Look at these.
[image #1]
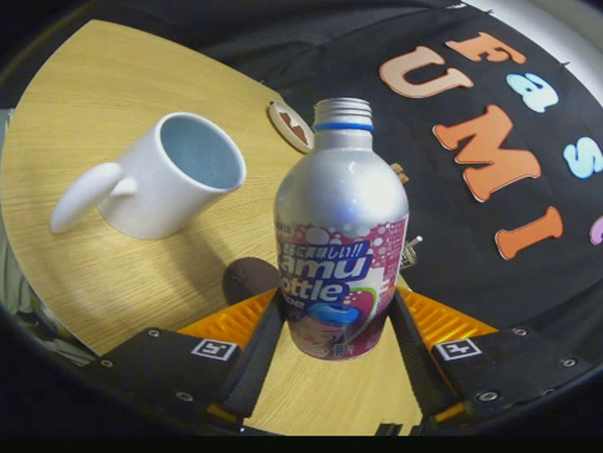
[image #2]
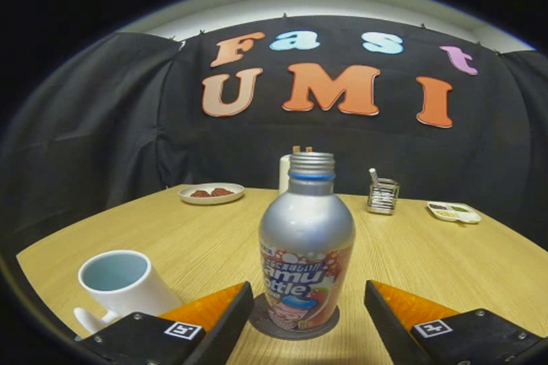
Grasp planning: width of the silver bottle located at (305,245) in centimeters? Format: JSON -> {"result_cm": 6.6}
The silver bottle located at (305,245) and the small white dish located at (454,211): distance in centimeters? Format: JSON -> {"result_cm": 60.7}
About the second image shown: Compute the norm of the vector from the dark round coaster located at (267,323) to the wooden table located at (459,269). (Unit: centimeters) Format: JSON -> {"result_cm": 31.8}
